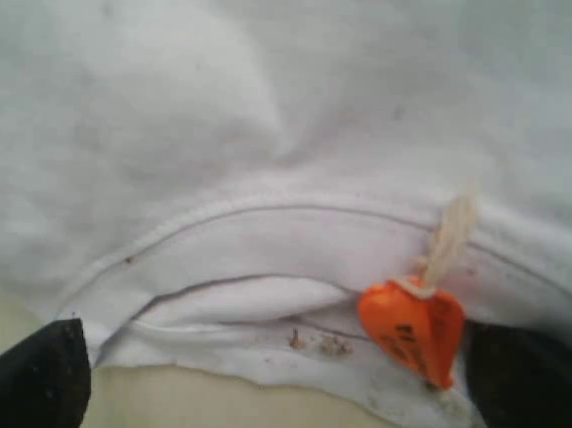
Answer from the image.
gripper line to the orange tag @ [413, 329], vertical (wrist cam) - Up 1.2 cm
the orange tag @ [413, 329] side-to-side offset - Right 2.9 cm
